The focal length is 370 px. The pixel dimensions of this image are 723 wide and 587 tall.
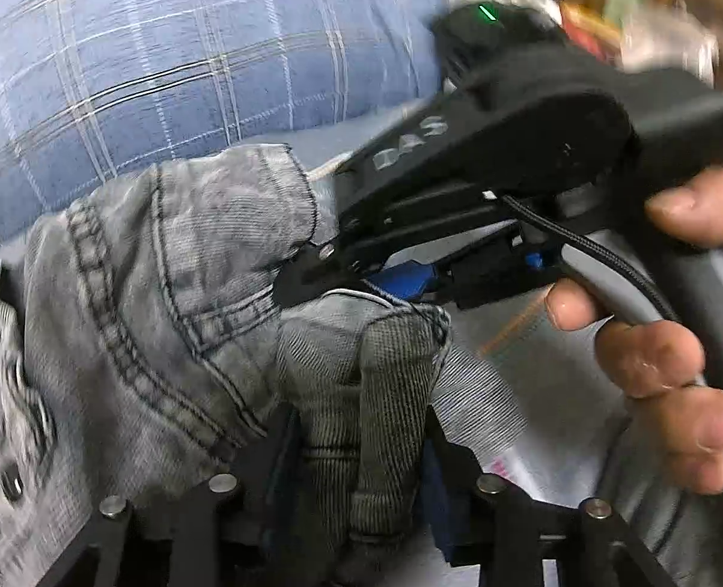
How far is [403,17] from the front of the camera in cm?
43.8

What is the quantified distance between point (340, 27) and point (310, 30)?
4.5cm

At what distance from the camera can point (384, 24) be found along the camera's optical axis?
1.405 ft

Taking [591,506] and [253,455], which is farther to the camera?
[253,455]

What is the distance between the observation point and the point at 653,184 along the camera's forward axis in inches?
2.80

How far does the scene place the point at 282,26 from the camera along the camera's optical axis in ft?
1.158

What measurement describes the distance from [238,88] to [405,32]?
274mm

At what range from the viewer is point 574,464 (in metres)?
0.177

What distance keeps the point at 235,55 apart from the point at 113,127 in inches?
6.11

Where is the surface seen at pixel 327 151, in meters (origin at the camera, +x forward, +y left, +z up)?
(0.396, 0.038, 0.160)

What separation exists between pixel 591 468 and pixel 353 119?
0.484 meters

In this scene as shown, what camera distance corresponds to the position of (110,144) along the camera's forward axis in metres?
0.297

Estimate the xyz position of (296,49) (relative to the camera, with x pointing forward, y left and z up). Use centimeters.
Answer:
(37.7, 7.6, 30.0)

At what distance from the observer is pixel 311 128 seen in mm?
449

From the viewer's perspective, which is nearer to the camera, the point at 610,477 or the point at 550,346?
the point at 610,477

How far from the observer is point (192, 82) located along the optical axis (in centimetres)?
32.3

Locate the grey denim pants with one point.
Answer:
[162, 292]

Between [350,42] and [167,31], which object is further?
[350,42]
